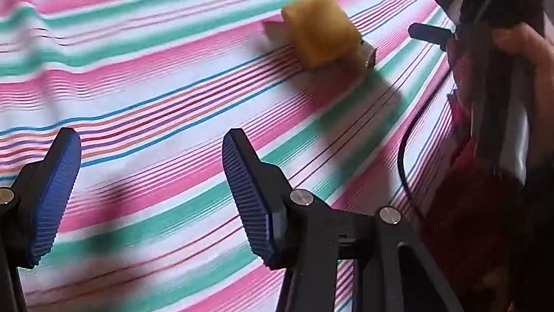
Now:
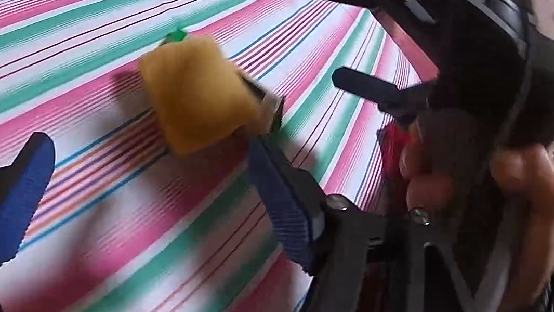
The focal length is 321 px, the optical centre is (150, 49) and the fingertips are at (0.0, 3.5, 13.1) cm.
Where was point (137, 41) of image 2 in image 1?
[275, 4]
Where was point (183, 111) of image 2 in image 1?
[315, 36]
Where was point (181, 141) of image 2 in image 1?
[314, 56]
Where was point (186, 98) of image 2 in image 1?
[317, 28]
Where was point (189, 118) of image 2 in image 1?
[319, 40]
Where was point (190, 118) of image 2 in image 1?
[320, 40]
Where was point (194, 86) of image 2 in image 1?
[321, 21]
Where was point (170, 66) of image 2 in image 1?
[305, 10]
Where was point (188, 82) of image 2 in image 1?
[318, 19]
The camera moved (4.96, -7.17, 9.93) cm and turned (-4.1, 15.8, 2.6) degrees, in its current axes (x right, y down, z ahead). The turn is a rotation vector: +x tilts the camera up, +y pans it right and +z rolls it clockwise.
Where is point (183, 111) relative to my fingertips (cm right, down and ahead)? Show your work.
In image 1: (315, 36)
Lens distortion: large, but it has little effect on this depth
With the camera's turn undone = (315, 36) rotated by (4.1, -15.8, -2.6) degrees = (214, 10)
Disparity in y = 10 − 111 = -101 px
Pixels from centre = 10 − 49 = -39 px
Depth = (focal length × move down − pixels from centre × move ahead) ÷ disparity = (321 × (-7.17) − (-39) × 9.93) ÷ (-101) = (-2301.57 − (-387.27)) ÷ (-101) = -1914.3 ÷ (-101) = 19.0 cm
Right of the camera = (x − centre x) × depth ÷ focal length = (183 − 150) × 19.0 ÷ 321 = 2.0 cm
Down from the camera = (y − centre y) × depth ÷ focal length = (111 − 49) × 19.0 ÷ 321 = 3.7 cm
Offset = (right, down, depth) − fingertips = (2.0, 3.7, 19.0) − (0.0, 3.5, 13.1) = (2.0, 0.2, 5.9) cm
Between the fingers? no
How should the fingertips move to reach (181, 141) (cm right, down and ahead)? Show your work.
In image 1: (314, 56)
Lens distortion: large, but it has little effect on this depth
With the camera's turn undone = (314, 56) rotated by (4.1, -15.8, -2.6) degrees = (214, 28)
Disparity in y = 28 − 141 = -113 px
Pixels from centre = 28 − 49 = -21 px
Depth = (focal length × move down − pixels from centre × move ahead) ÷ disparity = (321 × (-7.17) − (-21) × 9.93) ÷ (-113) = (-2301.57 − (-208.53)) ÷ (-113) = -2093.04 ÷ (-113) = 18.5 cm
Right of the camera ≈ 1.8 cm
Down from the camera ≈ 5.5 cm
Offset = (right, down, depth) − fingertips = (1.8, 5.5, 18.5) − (0.0, 3.5, 13.1) = (1.8, 2.0, 5.4) cm
Between the fingers? no
